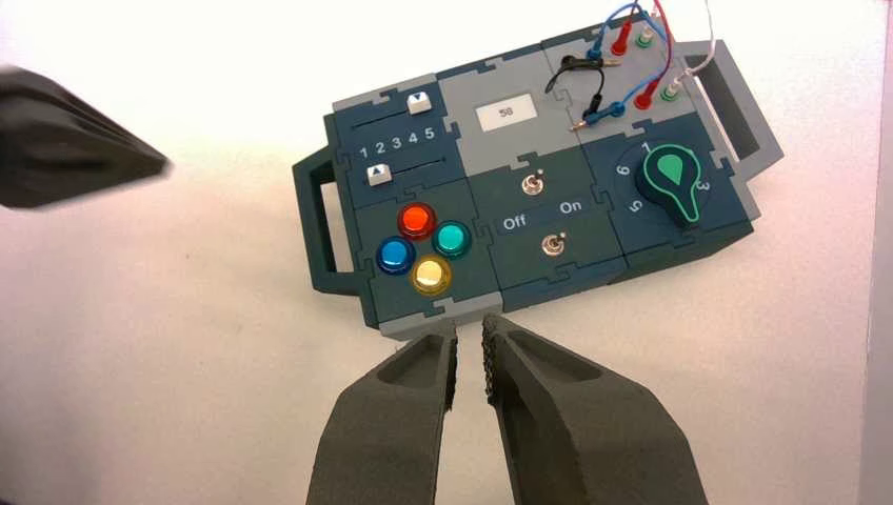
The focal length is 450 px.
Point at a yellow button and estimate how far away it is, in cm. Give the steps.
Location: (432, 276)
Opposite edges: (411, 275), (451, 275)
Size in pixels = 451 - 411 = 40 px
Actual size ≈ 3.1 cm
Depth = focal length · actual size / size in pixels = 450 · 3.1 / 40 = 34.9 cm
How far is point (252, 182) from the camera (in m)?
0.50
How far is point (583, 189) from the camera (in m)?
0.36
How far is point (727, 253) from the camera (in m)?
0.42
